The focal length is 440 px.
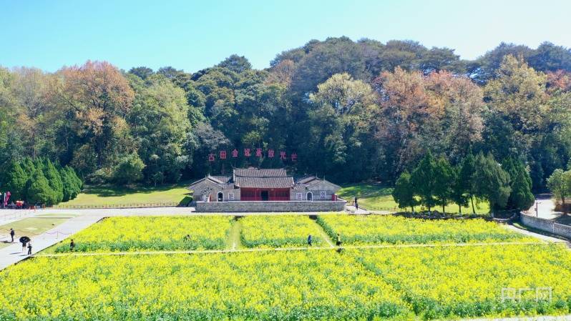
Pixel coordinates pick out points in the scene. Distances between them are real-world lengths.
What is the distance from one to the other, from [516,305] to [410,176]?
25.1 metres

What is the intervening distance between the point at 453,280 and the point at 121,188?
177 feet

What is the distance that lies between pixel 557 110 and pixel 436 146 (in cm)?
1523

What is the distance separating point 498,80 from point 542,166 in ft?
46.7

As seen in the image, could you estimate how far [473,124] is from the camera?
55.2m

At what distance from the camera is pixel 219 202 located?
151ft

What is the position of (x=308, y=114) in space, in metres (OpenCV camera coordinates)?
(3.67, -7.46, 71.12)

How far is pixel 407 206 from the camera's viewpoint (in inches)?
1720

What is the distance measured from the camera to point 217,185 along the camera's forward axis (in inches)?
1987

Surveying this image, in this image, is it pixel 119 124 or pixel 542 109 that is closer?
pixel 542 109

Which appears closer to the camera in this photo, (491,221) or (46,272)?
(46,272)

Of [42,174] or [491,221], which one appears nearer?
[491,221]

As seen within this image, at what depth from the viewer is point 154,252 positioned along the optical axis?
29125mm

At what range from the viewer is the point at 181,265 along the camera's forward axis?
2516cm

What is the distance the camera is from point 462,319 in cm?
1861

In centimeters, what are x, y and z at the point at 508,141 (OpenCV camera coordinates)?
(2805, -243, 5497)

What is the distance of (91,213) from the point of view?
149 feet

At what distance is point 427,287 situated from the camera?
69.6ft

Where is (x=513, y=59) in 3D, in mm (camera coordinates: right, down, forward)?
(31939, -14139, 61219)

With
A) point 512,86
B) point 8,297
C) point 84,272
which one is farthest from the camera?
point 512,86

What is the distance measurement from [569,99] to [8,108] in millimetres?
78388

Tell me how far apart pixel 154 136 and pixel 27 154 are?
1925 cm

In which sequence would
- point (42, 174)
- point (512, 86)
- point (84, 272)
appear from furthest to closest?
point (512, 86)
point (42, 174)
point (84, 272)
